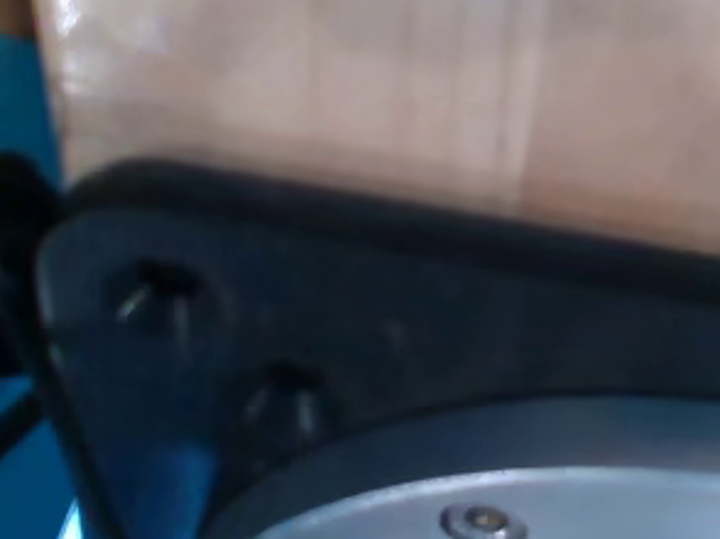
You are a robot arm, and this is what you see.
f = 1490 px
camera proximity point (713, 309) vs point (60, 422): point (713, 309)
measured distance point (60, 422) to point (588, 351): 5.4 cm
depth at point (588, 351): 13.9 cm
